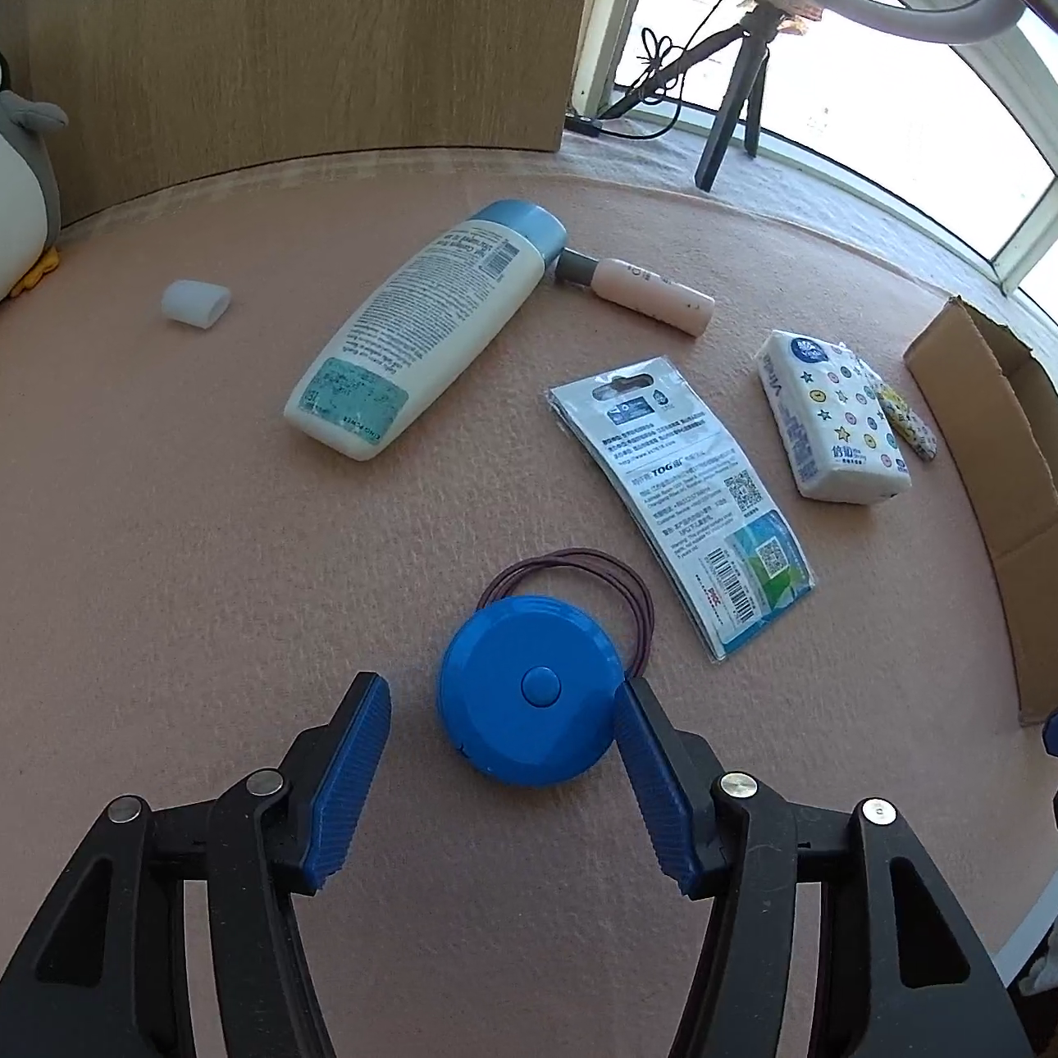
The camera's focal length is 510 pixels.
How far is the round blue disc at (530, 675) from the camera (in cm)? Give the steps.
Actual size ≈ 4.7 cm
Endpoints: (510, 782), (546, 597)
Size in pixels = √((546 − 510)² + (782 − 597)²) = 188 px
Depth = focal length × actual size ÷ size in pixels = 510 × 4.7 ÷ 188 = 12.8 cm
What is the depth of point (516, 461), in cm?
16.7
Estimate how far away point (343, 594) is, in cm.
14.2
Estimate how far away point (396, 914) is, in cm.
11.0
